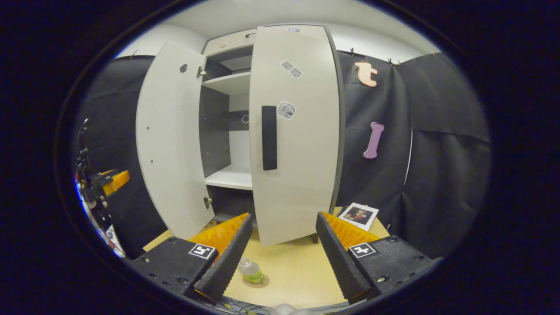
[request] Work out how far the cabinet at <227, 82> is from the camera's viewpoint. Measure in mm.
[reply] 438 millimetres
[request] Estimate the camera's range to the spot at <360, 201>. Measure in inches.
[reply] 38.0 inches
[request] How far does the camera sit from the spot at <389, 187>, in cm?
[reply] 86.7 centimetres
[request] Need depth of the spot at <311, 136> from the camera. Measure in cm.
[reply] 35.6 centimetres
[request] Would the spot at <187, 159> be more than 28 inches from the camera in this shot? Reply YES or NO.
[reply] NO
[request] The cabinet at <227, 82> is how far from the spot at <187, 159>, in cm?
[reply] 35.6 centimetres
